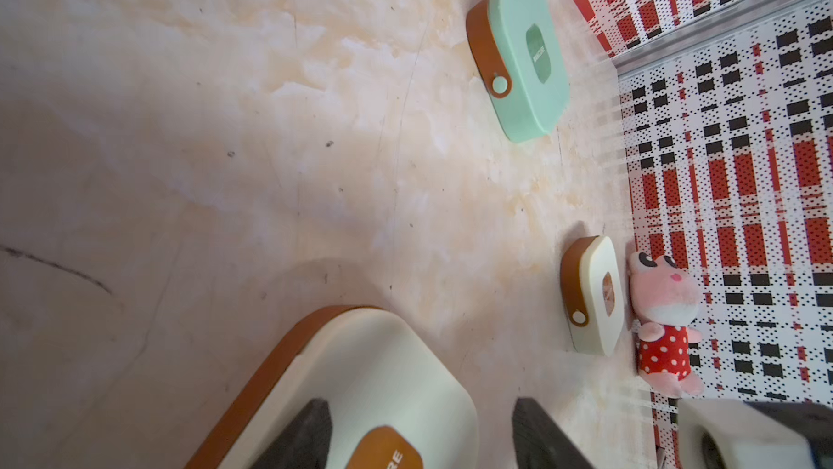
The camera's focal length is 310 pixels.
jaw alignment to the mint green case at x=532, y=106 ... Right: 0.09 metres, up: 0.07 metres
the mint green case depth ... 0.23 metres
